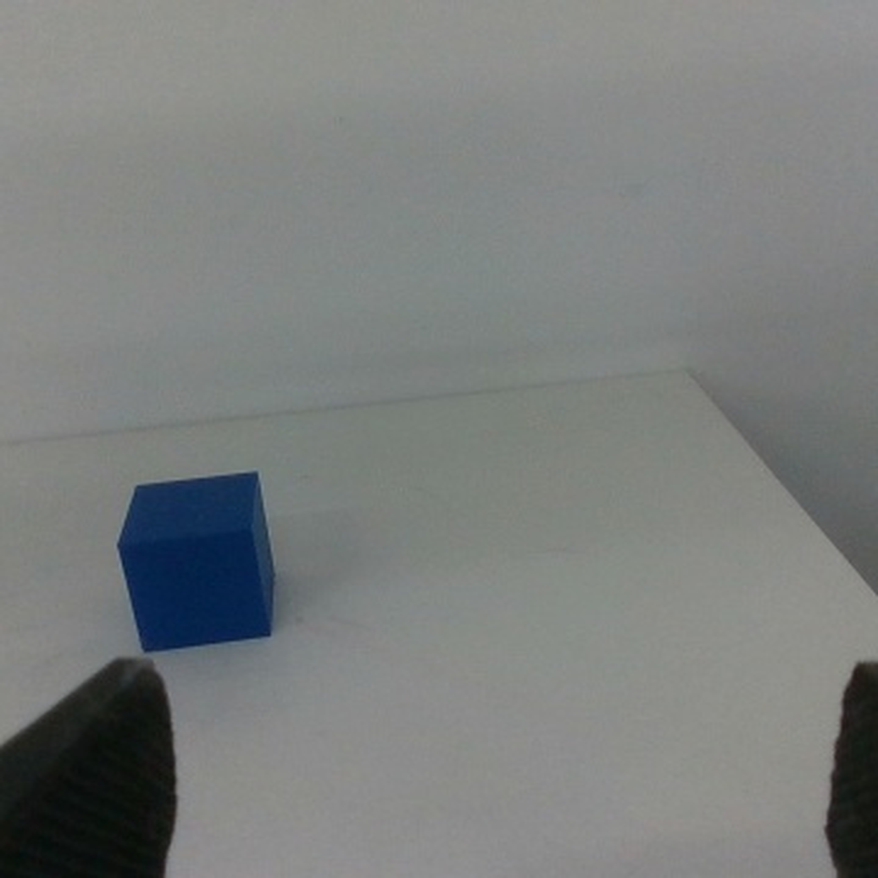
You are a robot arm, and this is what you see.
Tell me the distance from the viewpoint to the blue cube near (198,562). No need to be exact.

Approximately 43 centimeters.

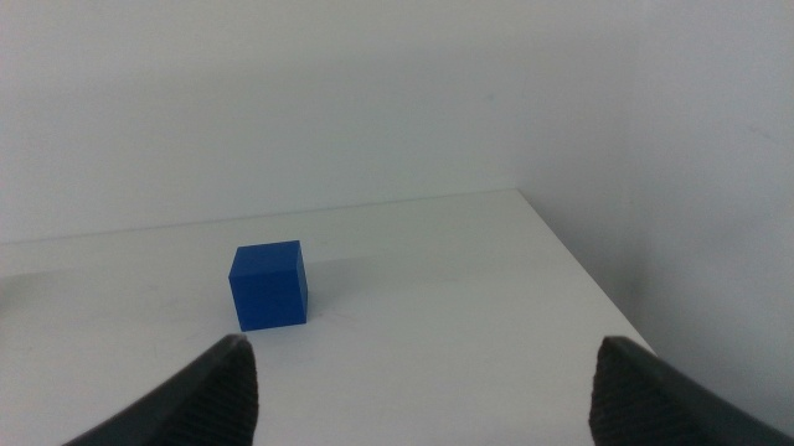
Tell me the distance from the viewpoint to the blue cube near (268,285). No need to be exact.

Approximately 43 centimeters.

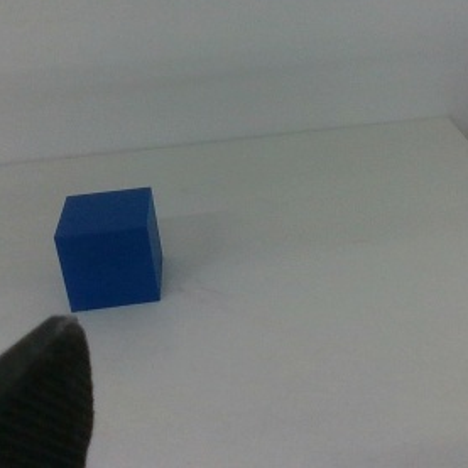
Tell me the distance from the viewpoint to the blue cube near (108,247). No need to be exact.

Approximately 43 centimeters.

